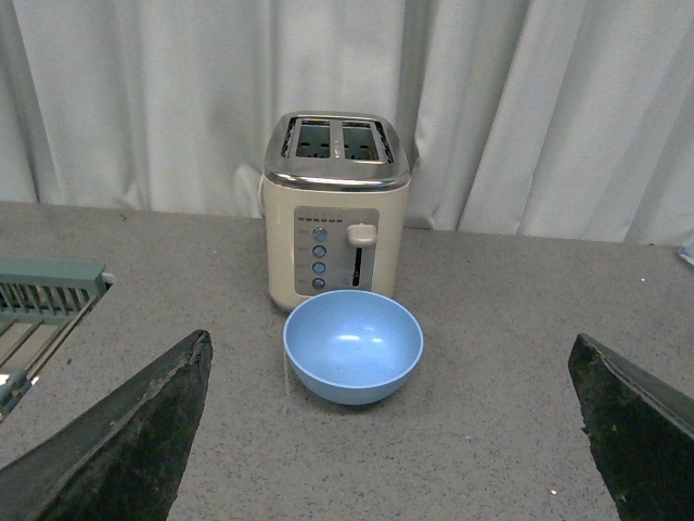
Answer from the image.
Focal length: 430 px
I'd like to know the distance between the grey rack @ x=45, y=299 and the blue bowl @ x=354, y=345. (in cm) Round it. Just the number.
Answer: 45
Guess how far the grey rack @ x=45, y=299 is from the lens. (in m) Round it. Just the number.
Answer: 0.60
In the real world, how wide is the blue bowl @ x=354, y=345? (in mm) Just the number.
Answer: 131
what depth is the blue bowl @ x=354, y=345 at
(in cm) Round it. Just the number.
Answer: 48
